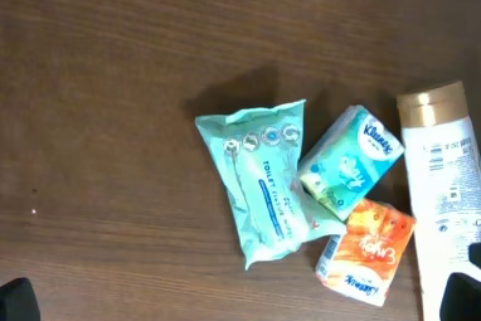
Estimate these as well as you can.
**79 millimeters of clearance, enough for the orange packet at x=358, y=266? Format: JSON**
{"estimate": true}

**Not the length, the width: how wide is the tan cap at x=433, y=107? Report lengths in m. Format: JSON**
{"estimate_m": 0.027}

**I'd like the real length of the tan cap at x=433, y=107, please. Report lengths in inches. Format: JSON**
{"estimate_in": 2.0}

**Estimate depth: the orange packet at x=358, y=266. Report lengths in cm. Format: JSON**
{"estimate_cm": 31.5}

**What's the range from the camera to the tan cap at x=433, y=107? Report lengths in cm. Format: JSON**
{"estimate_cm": 31.3}

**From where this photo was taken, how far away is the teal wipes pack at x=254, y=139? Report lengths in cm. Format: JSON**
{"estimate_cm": 29.6}

